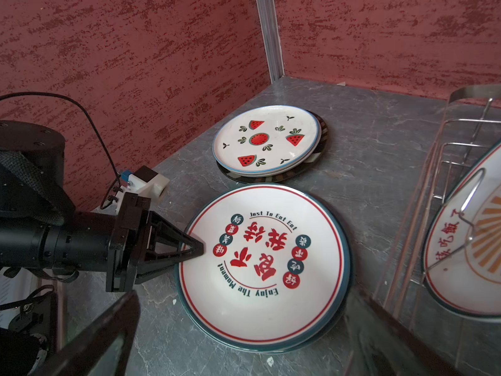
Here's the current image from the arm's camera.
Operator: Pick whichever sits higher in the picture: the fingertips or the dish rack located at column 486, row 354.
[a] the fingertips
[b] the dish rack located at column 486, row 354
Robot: [a]
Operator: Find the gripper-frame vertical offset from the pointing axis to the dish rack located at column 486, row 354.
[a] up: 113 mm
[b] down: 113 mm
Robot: [b]
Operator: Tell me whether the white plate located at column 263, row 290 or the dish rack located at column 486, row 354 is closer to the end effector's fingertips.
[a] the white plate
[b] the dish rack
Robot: [a]
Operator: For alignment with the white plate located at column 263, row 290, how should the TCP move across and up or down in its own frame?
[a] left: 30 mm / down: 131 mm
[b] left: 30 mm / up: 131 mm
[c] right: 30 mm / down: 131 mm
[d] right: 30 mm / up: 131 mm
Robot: [c]
